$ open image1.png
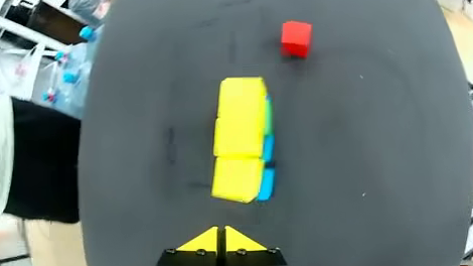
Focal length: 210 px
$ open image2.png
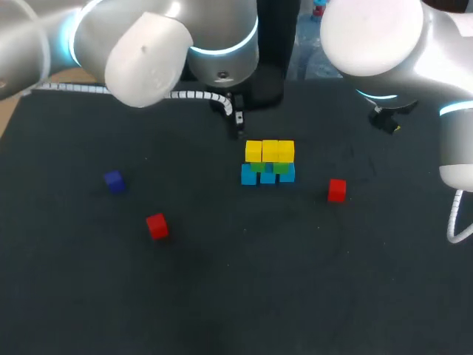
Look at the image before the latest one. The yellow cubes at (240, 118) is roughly 35 millimeters across.
